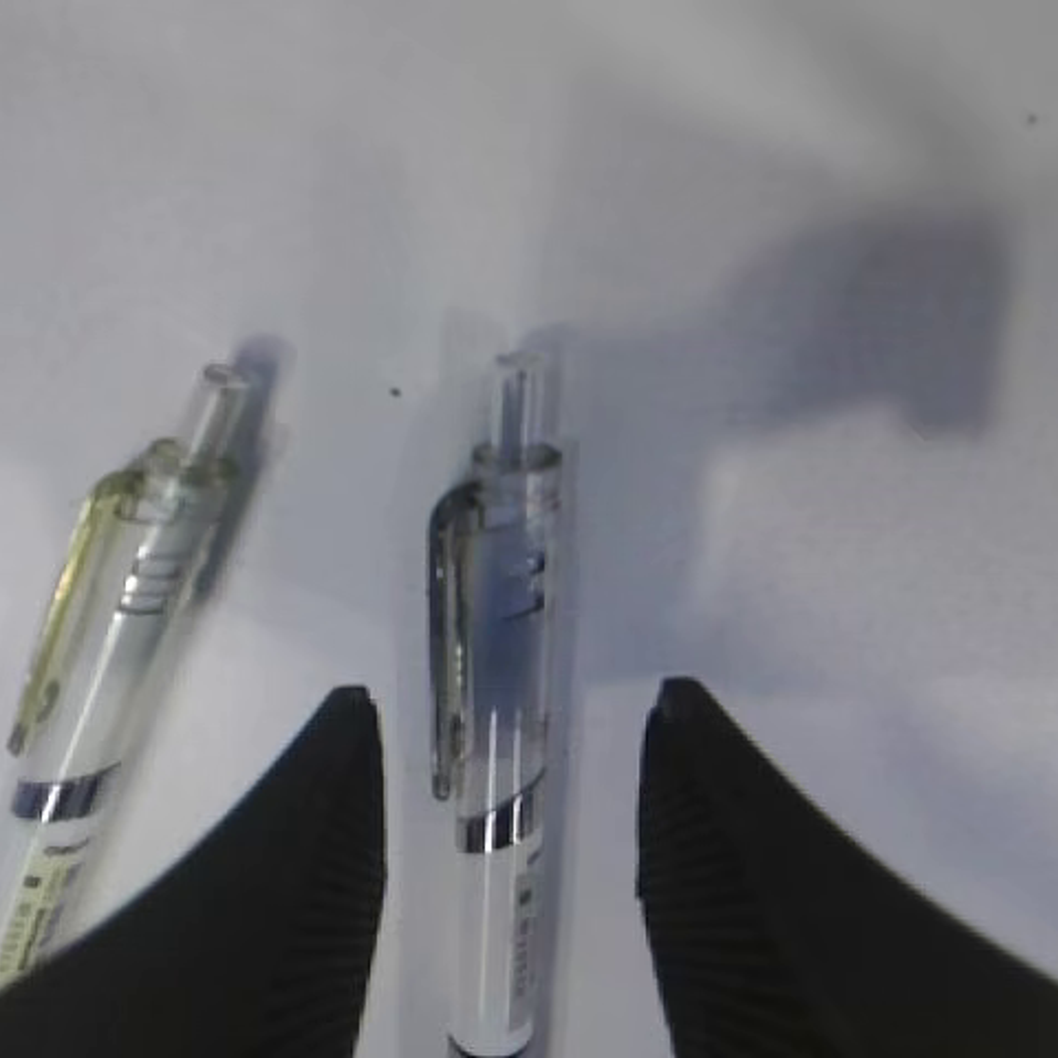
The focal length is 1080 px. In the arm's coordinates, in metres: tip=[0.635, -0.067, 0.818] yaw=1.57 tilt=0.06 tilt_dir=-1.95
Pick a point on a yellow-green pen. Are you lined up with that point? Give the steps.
Yellow-green pen: at (122, 640)
Going straight down, the gripper lands at: (505, 662)
Offset right in the image ≈ -0.046 m
Offset up in the image ≈ 0.002 m
Image right, in the arm's axes = (cos(yaw), sin(yaw)) = (cos(1.57), sin(1.57)) = (0.001, 1.000)
Image up, in the arm's axes = (-sin(yaw), cos(yaw)) = (-1.000, 0.001)
Move = offset right × image right + offset up × image up = -0.046 × (0.001, 1.000) + 0.002 × (-1.000, 0.001) = (-0.002, -0.046) m
Target = tip + move = (0.635, -0.067) + (-0.002, -0.046) = (0.633, -0.113) m
Length of the move = √((-0.002)² + (-0.046)²) = 0.046 m
Lined up (within 0.02 m)? 0.046 ≥ 0.02, so no
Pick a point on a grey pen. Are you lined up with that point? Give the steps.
Grey pen: at (503, 594)
Going straight down, the gripper lands at: (505, 662)
Offset right in the image ≈ 0.000 m
Offset up in the image ≈ 0.008 m
Image right, in the arm's axes = (cos(yaw), sin(yaw)) = (cos(1.57), sin(1.57)) = (0.001, 1.000)
Image up, in the arm's axes = (-sin(yaw), cos(yaw)) = (-1.000, 0.001)
Move = offset right × image right + offset up × image up = 0.000 × (0.001, 1.000) + 0.008 × (-1.000, 0.001) = (-0.008, 0.000) m
Target = tip + move = (0.635, -0.067) + (-0.008, 0.000) = (0.627, -0.067) m
Length of the move = √((-0.008)² + 0.000²) = 0.008 m
Lined up (within 0.02 m)? 0.008 < 0.02, so yes
